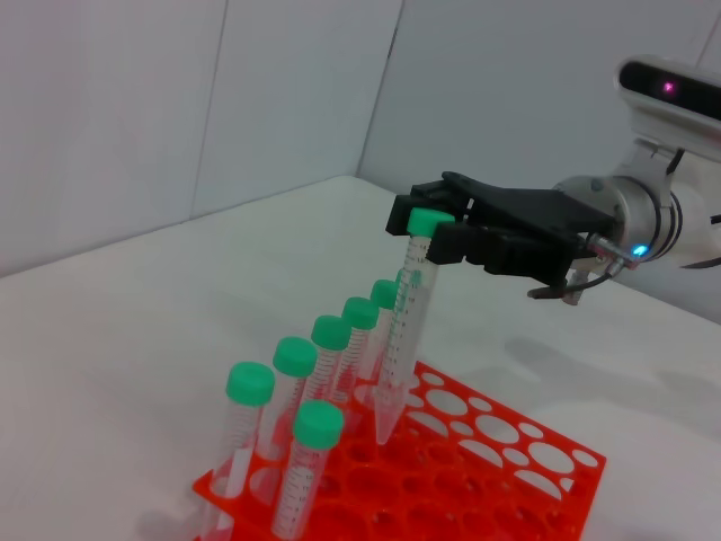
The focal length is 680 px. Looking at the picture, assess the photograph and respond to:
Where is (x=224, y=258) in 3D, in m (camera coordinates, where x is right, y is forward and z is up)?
(-0.124, 0.663, 0.014)

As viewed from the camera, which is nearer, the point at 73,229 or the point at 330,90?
the point at 73,229

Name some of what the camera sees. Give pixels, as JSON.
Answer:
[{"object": "test tube", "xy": [401, 328]}]

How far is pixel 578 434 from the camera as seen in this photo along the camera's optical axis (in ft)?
1.820

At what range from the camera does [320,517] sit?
1.076 feet

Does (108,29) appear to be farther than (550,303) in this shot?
No

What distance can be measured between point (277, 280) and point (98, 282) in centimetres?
16.4

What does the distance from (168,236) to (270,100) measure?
191 millimetres

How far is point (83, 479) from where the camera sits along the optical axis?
37.4 centimetres

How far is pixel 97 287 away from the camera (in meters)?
0.549

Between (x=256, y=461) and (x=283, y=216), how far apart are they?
1.643 ft

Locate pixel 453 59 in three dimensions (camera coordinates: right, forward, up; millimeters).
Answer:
(135, 932, 290)

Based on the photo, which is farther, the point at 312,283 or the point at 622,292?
the point at 622,292

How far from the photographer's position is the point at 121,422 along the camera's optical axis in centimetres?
42.2

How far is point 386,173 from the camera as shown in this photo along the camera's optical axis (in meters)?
1.012

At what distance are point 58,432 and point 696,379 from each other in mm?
609

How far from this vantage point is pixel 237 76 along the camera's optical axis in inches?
26.59

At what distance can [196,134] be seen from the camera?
655mm
